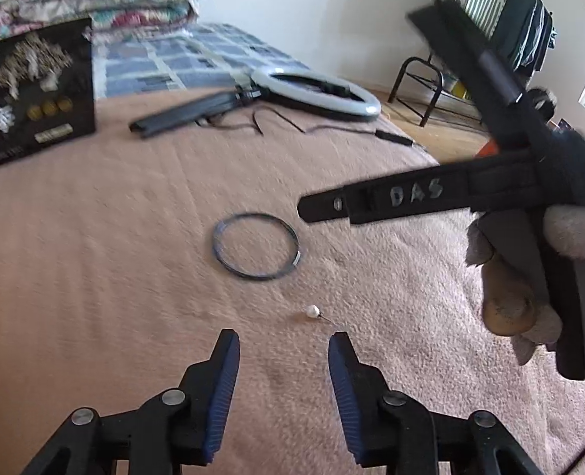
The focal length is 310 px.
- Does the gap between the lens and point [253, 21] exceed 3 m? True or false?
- false
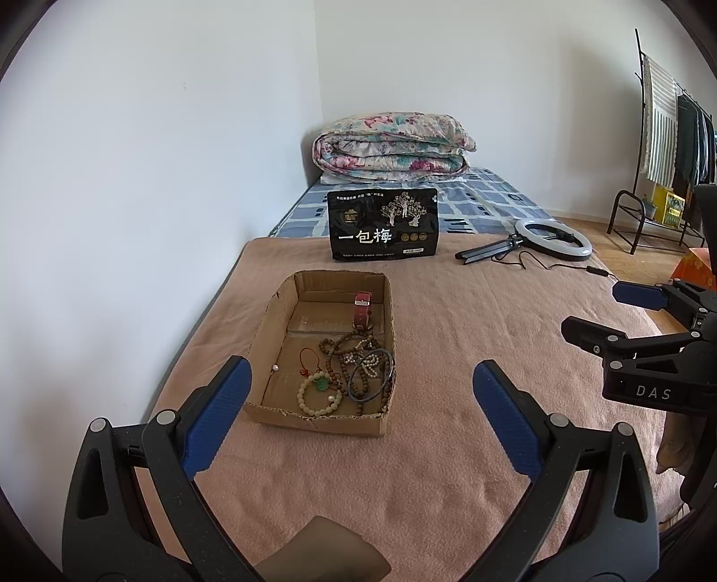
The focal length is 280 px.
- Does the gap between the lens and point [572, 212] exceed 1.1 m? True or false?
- true
